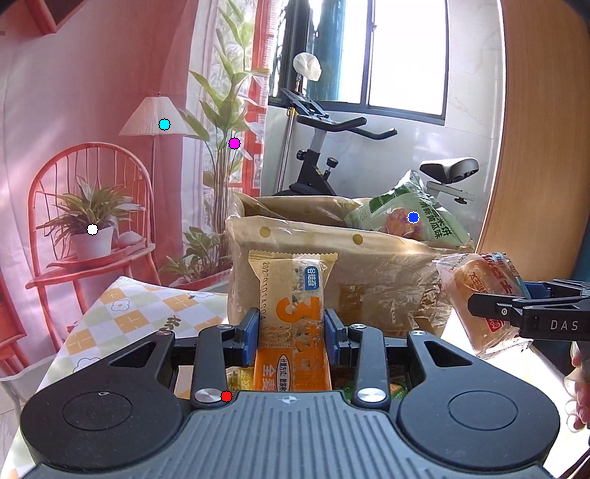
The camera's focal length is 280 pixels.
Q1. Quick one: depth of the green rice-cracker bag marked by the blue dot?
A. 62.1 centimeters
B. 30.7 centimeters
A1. B

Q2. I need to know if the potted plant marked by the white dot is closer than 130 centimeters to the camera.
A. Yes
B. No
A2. A

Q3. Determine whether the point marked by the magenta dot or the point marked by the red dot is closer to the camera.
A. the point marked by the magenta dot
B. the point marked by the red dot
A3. B

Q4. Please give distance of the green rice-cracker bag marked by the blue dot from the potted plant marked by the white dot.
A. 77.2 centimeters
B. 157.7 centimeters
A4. A

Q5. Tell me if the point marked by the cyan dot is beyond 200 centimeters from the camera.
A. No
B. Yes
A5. A

